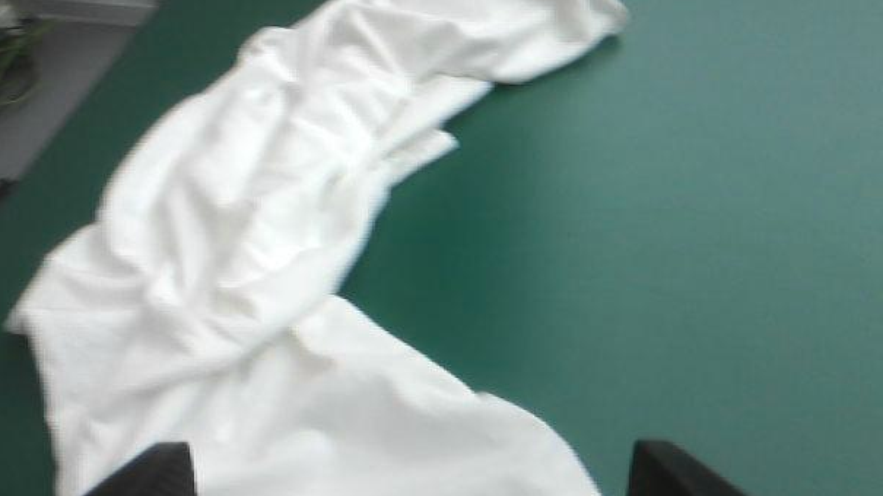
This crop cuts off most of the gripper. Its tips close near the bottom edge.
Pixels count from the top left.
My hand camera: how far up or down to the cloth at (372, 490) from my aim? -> To bring the jaws onto the cloth at (372, 490) vertically in the wrist view, the gripper should travel 9.2 cm down.
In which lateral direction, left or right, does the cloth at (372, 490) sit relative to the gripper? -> Aligning the TCP with the cloth at (372, 490) requires a shift to the left.
